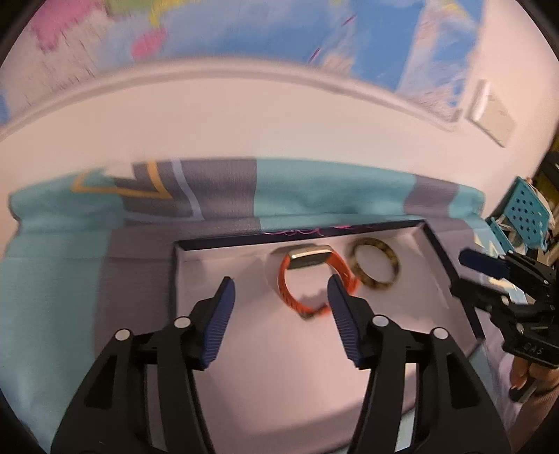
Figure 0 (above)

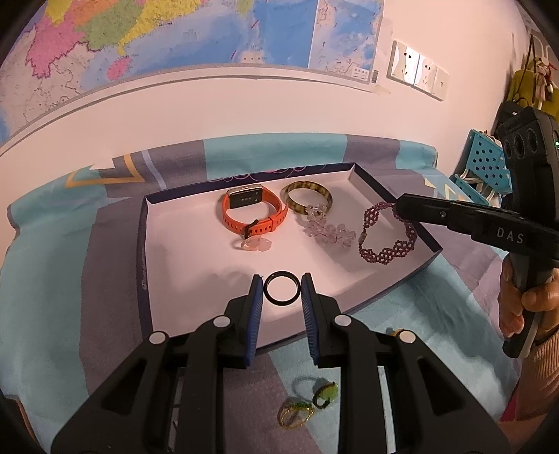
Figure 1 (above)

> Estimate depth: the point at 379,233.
Approx. 248 mm
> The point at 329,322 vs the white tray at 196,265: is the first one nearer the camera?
Yep
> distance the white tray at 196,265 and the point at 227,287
Approx. 38 mm
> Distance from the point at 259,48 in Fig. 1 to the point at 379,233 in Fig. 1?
Approx. 299 mm
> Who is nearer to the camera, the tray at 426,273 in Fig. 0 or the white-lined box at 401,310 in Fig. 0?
The white-lined box
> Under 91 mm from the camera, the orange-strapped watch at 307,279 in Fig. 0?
Nope
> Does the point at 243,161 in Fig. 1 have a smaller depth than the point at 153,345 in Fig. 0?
Nope
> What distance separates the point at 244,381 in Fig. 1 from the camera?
Approx. 123 mm
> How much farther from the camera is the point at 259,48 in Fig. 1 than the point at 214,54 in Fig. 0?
80 mm
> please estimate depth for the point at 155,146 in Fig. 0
Approx. 195 mm
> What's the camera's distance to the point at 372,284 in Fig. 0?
Approx. 196 mm
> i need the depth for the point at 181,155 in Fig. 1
Approx. 272 mm
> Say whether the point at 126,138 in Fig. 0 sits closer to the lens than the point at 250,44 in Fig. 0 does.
Nope
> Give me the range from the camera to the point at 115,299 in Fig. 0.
Approx. 141 mm
